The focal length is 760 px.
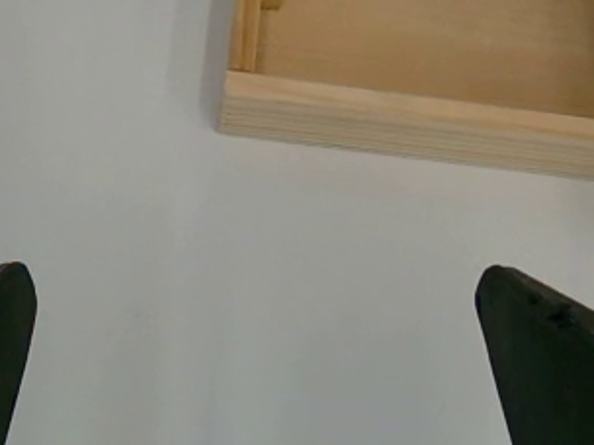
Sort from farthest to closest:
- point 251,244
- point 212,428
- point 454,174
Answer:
point 454,174 → point 251,244 → point 212,428

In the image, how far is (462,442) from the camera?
43.4cm

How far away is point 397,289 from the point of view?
1.511ft

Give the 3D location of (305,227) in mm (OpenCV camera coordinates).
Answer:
(5, 2, 465)

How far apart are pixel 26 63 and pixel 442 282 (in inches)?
11.59

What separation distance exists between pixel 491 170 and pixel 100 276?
256mm

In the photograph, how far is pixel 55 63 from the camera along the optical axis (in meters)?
0.48

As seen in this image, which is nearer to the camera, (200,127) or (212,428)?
(212,428)

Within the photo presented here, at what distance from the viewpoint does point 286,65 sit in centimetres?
50.1

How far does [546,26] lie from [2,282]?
1.641 feet

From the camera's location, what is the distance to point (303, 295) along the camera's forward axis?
44.9cm

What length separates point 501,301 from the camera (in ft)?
0.47

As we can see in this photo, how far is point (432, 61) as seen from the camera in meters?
0.52

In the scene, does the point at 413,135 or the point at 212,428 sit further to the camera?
the point at 413,135

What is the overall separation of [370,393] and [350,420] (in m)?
0.02

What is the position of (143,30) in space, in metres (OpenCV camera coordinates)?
(-0.102, -0.128, 0.497)

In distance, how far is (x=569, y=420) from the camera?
11.2cm

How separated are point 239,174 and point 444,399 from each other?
179 millimetres

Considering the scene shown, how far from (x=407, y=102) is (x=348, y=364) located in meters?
0.16

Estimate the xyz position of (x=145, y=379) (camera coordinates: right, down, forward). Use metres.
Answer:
(-0.083, 0.086, 0.418)

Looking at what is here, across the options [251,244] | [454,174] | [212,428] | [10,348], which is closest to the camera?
[10,348]

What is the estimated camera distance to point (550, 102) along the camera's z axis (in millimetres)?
525

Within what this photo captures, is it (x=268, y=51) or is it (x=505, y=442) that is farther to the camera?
(x=268, y=51)
